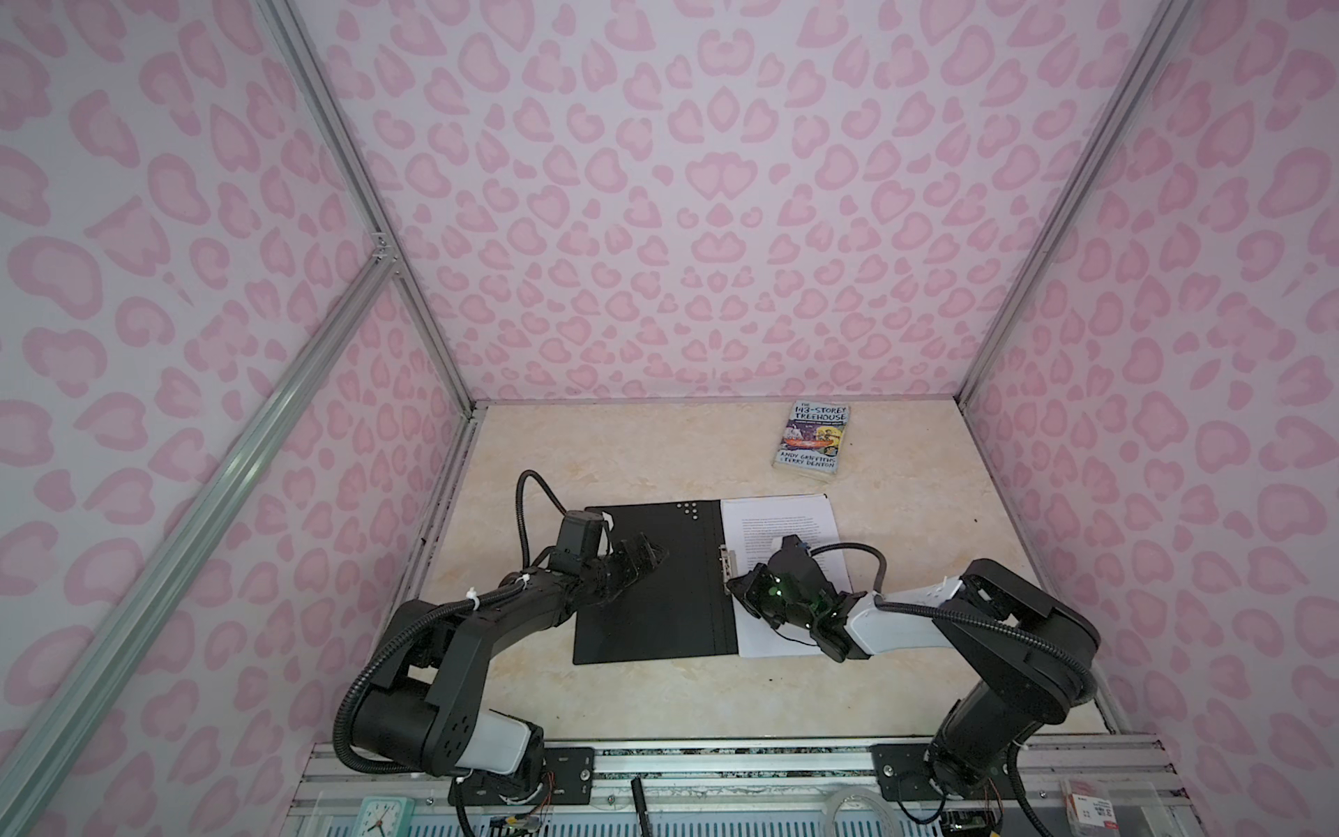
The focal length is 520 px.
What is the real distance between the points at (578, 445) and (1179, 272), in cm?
106.0
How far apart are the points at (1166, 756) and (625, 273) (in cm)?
117.0
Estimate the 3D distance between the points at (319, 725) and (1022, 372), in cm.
140.3
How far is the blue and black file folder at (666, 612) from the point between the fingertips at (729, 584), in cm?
12.1
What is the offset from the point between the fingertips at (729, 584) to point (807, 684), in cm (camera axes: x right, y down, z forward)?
11.7, 13.8, -8.4
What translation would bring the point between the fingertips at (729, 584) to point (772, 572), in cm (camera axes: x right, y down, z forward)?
4.4, -6.7, -19.0
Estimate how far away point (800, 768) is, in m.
0.76
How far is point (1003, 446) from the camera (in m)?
1.14
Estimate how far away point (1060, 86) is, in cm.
78.7
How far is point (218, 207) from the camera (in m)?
0.64
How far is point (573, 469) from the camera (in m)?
1.11
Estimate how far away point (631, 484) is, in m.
1.09
